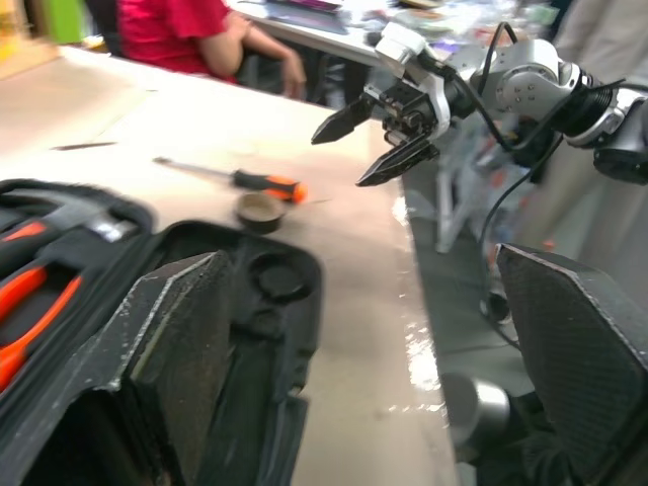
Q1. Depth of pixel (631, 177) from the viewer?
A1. 0.365 m

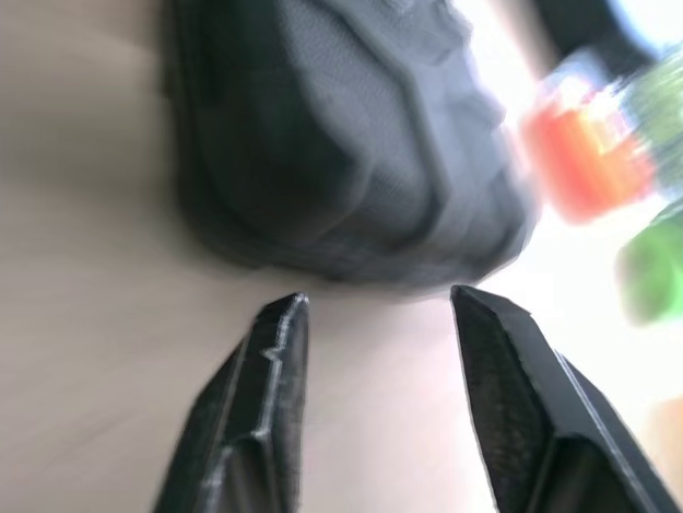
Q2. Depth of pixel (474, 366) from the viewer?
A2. 0.082 m

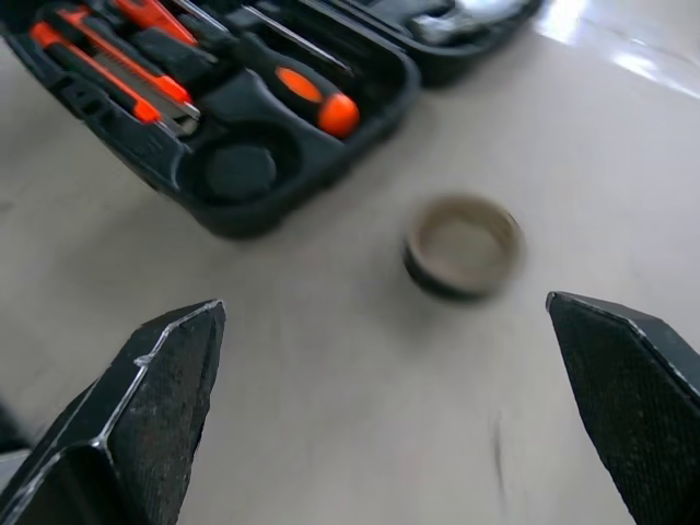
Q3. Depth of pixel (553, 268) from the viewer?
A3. 0.188 m

